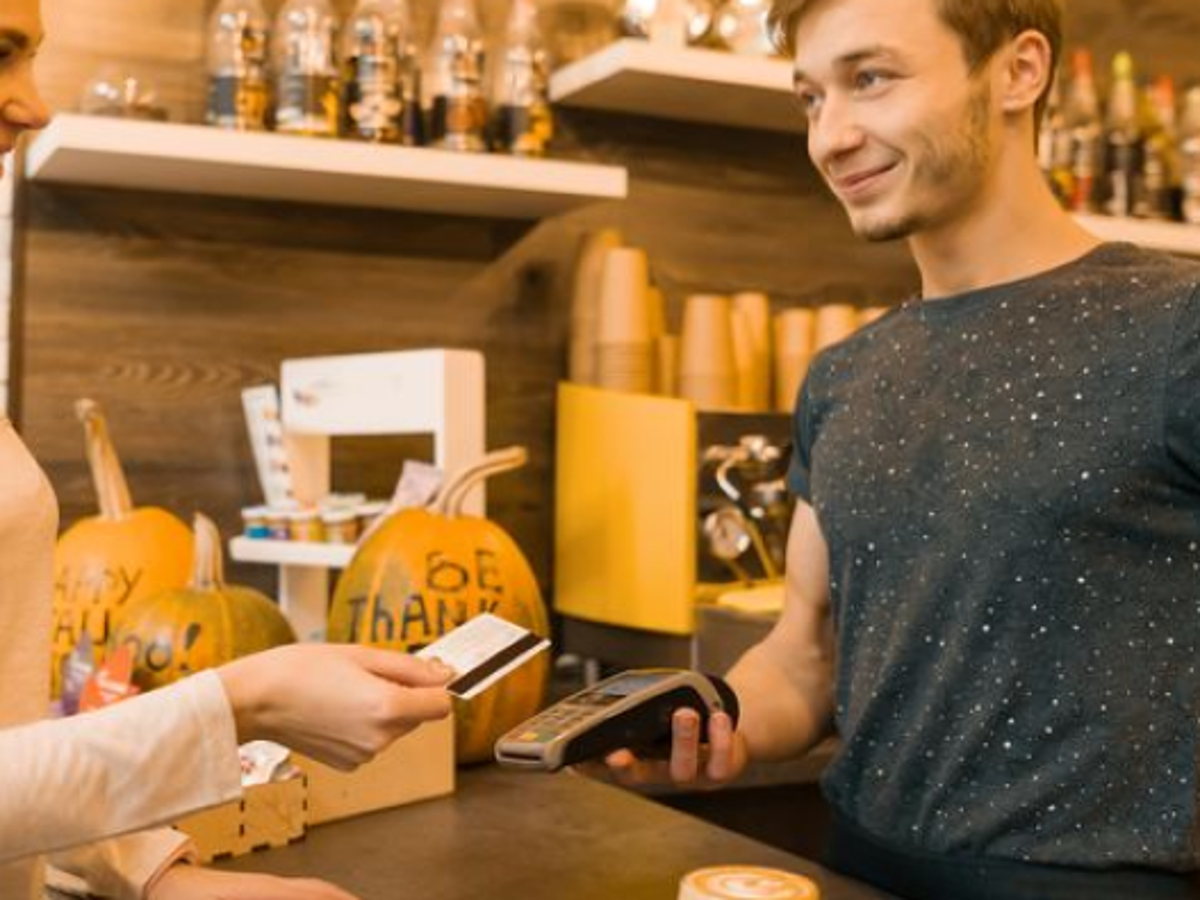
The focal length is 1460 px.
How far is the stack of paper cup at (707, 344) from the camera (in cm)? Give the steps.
Endpoints: (707, 293), (707, 410)
Actual span ≈ 18.3 cm
Apparent span = 410 - 293 = 117 px
Distance = focal length * actual span / apparent span = 1460 * 18.3 / 117 = 228.4 cm
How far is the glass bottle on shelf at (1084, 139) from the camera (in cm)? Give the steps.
Endpoints: (1084, 48), (1084, 211)
Actual span ≈ 29.2 cm
Apparent span = 211 - 48 = 163 px
Distance = focal length * actual span / apparent span = 1460 * 29.2 / 163 = 261.5 cm
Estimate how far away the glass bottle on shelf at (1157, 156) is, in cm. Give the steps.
Endpoints: (1158, 77), (1157, 219)
Actual span ≈ 26.4 cm
Apparent span = sqrt((1158 - 1157)^2 + (219 - 77)^2) = 142 px
Distance = focal length * actual span / apparent span = 1460 * 26.4 / 142 = 271.4 cm
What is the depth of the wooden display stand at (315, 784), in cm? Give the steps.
Endpoints: (178, 830), (454, 745)
Actual span ≈ 26.5 cm
Apparent span = sqrt((454 - 178)^2 + (830 - 745)^2) = 289 px
Distance = focal length * actual span / apparent span = 1460 * 26.5 / 289 = 133.9 cm
